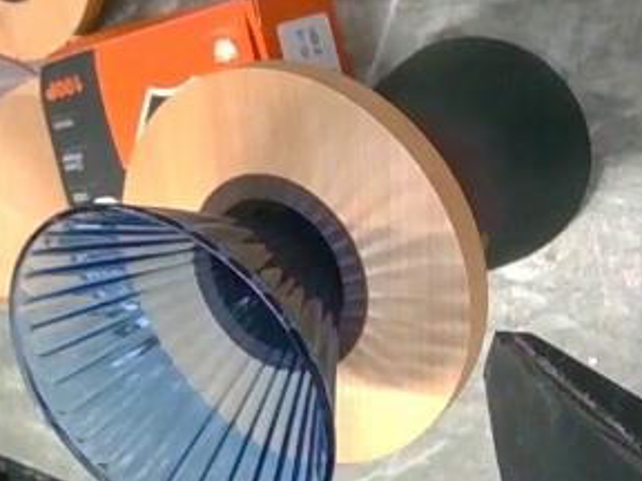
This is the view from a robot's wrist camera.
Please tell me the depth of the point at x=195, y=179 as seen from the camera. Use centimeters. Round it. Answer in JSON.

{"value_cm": 28}

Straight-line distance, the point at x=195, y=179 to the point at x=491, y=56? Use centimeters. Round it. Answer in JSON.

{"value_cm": 14}

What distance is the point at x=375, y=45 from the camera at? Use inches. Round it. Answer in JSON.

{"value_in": 16}

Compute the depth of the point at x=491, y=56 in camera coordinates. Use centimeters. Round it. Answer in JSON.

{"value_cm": 36}

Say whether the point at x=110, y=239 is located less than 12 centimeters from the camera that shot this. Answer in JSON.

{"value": false}

